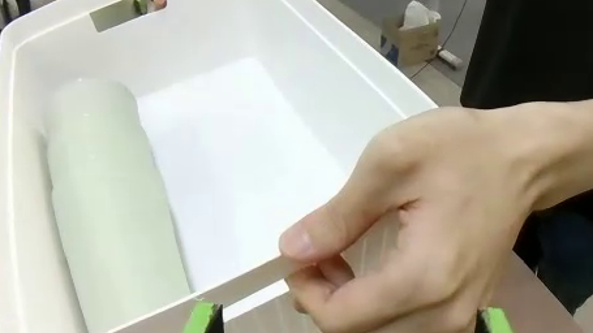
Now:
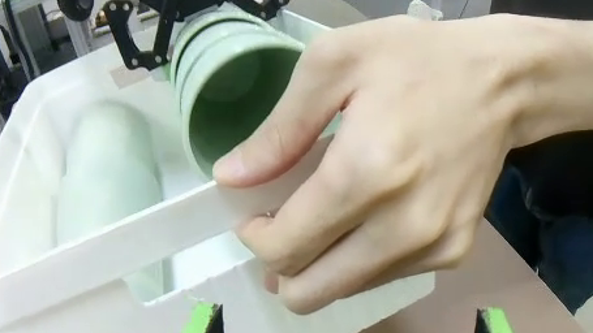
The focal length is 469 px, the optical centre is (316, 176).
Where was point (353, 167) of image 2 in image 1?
moved
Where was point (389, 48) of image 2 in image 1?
moved
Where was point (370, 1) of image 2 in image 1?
[368, 3]
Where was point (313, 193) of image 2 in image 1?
moved
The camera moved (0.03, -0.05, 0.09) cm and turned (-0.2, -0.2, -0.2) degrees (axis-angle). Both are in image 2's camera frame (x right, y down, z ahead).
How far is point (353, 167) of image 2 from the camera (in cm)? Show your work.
In image 1: it moved, so can't triangulate
Estimated depth ≈ 15.1 cm
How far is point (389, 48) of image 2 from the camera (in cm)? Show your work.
In image 1: it moved, so can't triangulate
Estimated depth ≈ 16.2 cm
